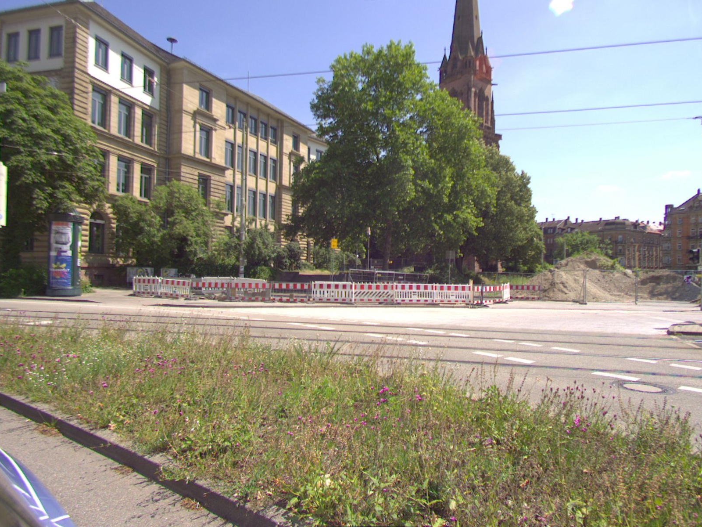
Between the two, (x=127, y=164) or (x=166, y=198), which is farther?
(x=127, y=164)

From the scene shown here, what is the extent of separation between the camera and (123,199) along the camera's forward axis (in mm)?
33380

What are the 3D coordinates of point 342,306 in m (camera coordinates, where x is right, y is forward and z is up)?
(-0.42, 21.88, -2.07)

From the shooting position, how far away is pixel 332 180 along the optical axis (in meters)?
37.4

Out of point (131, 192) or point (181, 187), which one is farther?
point (131, 192)

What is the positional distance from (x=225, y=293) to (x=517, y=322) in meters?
18.7

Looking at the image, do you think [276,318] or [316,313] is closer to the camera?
[276,318]

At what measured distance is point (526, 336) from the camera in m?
10.6

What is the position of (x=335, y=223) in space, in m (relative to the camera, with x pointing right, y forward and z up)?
(-1.23, 35.93, 3.17)

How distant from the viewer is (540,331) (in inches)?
458

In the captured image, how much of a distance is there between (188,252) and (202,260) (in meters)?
1.12

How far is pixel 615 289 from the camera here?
35.3 m

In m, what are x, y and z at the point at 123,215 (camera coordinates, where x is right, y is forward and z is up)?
(-16.86, 33.49, 3.44)

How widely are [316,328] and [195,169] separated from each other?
33.4 meters

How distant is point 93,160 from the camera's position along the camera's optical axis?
29.1 meters

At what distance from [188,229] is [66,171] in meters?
7.62

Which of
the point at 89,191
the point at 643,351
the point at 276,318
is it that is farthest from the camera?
the point at 89,191

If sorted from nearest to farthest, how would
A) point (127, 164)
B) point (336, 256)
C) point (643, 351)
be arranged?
1. point (643, 351)
2. point (127, 164)
3. point (336, 256)

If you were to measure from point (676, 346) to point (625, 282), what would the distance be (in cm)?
3073

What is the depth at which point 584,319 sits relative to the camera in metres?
15.7

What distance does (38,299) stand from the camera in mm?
23662

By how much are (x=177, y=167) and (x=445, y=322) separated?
33401mm

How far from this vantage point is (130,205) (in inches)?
1299
